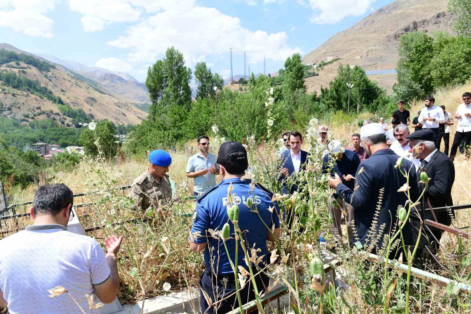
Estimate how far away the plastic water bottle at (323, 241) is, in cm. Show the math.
Edges: (322, 231), (324, 250)
True size ≈ 15.4 cm
Size in the image = √((324 - 322)² + (250 - 231)²) = 19 px
Focal length ≈ 290 px
Distance from the camera = focal length × true size / size in the image = 290 × 15.4 / 19 = 235.1 cm
